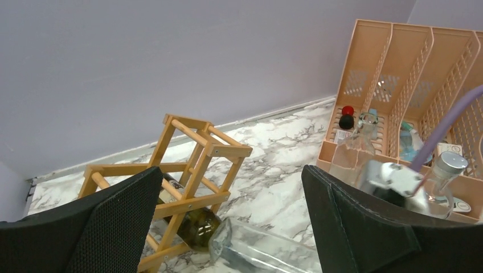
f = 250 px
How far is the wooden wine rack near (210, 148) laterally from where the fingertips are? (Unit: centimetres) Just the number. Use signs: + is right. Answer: -4.4
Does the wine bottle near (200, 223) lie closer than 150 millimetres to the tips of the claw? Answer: no
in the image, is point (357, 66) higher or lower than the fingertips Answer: higher
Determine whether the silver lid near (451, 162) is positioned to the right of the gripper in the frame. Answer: yes
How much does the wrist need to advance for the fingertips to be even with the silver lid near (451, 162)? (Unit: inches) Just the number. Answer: 4.5
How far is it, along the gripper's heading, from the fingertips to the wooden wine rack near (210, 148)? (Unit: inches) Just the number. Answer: 6.3
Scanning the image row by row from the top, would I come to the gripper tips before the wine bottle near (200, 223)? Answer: yes
